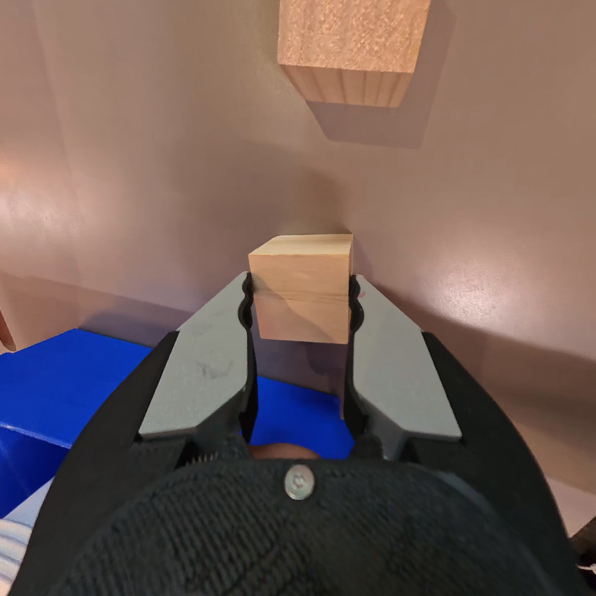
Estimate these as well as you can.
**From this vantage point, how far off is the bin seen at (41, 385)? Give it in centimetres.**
18.5

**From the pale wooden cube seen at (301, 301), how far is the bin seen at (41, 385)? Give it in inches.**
7.7

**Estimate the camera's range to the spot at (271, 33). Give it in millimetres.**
135

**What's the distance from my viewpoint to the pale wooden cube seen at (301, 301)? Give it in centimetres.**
13.7

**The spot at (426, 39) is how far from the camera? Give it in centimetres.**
12.3

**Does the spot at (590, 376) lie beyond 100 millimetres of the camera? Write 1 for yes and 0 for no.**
1

